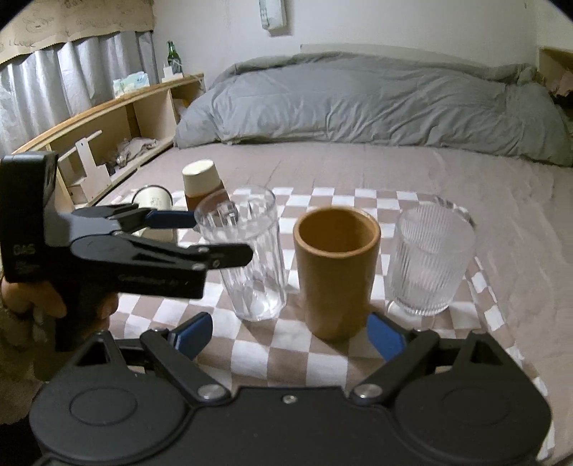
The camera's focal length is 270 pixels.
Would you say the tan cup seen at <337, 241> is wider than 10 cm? no
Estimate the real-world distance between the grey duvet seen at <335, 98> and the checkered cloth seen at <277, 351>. 97 cm
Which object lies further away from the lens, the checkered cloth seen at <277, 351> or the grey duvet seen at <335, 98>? the grey duvet
